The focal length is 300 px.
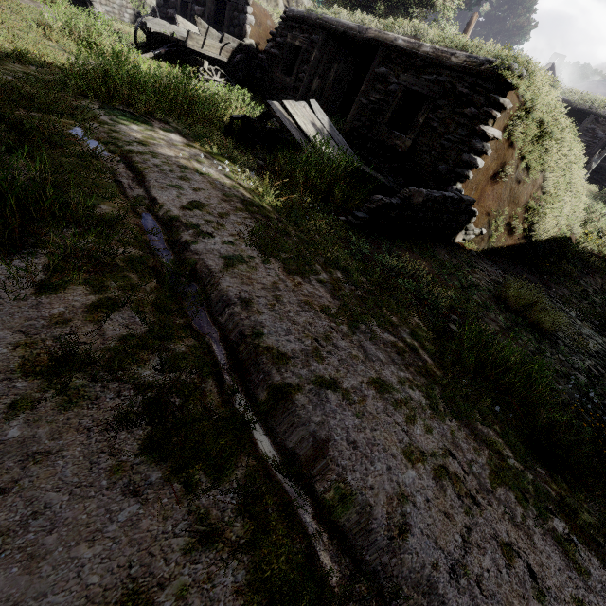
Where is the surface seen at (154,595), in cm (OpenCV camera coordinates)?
(-53, 104, 107)

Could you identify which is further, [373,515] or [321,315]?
[321,315]

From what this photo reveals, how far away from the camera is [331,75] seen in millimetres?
9242

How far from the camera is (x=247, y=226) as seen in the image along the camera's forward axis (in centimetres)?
316

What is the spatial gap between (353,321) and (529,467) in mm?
1646

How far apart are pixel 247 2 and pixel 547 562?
1575 centimetres

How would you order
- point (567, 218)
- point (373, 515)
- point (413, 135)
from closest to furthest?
point (373, 515), point (413, 135), point (567, 218)

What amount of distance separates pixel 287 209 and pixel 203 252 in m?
1.87

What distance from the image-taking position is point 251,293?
2.54 meters

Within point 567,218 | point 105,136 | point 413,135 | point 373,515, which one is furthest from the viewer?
point 567,218

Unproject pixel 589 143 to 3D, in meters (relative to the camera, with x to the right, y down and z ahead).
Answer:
(14.23, -7.93, 15.05)

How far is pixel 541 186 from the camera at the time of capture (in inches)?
285

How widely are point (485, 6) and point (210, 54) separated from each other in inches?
2030

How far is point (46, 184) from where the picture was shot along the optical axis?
2.32 metres

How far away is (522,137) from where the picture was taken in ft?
20.6

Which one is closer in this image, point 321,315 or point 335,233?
point 321,315

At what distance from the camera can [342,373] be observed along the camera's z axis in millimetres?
2227

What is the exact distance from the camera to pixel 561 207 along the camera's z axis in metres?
8.02

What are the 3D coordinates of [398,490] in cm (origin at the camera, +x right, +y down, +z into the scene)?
(54, 107, 173)

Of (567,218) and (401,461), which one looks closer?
(401,461)

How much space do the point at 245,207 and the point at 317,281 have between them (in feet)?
4.64

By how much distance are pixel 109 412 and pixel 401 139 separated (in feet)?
25.5

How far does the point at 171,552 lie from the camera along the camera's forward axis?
1176 millimetres
